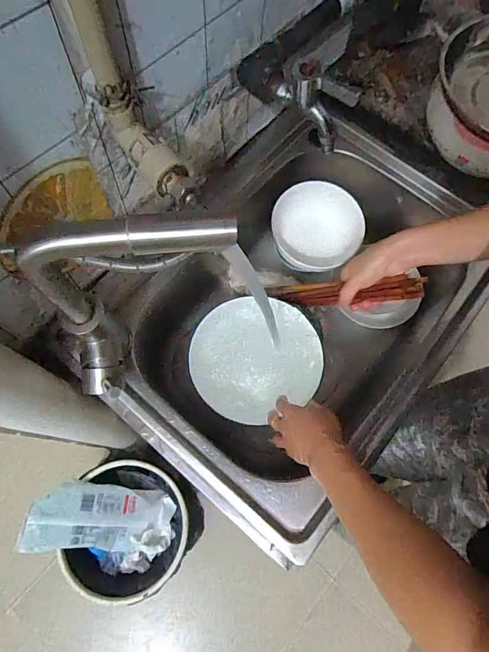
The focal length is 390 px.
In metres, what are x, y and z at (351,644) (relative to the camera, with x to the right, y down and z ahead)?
(0.289, 0.858, 1.051)

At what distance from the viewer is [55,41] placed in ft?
0.88

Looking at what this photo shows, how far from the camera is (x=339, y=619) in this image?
107.2 centimetres

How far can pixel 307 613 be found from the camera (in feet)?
3.49

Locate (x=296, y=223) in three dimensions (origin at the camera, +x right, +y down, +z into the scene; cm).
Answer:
(7.9, -15.7, 60.0)

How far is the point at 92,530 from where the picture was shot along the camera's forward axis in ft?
2.52

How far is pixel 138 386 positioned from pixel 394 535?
310mm

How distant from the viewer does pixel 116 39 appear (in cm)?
30.3

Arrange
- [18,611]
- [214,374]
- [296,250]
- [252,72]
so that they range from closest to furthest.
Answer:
1. [252,72]
2. [214,374]
3. [296,250]
4. [18,611]

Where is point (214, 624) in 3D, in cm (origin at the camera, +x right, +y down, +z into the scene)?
(-7.7, 77.2, 100.7)

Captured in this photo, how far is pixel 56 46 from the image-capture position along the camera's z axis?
0.891 feet

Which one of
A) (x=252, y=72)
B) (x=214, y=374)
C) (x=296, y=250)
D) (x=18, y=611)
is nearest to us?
(x=252, y=72)

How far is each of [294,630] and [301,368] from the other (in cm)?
89.9

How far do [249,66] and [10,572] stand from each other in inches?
50.38

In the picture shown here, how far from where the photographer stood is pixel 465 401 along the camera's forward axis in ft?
1.67

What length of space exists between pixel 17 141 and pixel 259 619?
3.920 feet

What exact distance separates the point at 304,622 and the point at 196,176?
1.16 m

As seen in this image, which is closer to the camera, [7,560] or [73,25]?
[73,25]

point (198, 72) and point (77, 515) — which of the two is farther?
point (77, 515)

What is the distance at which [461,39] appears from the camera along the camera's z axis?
20.53 inches

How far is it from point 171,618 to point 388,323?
0.92 m

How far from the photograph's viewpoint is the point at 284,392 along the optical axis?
0.55m

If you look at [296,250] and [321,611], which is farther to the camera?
[321,611]
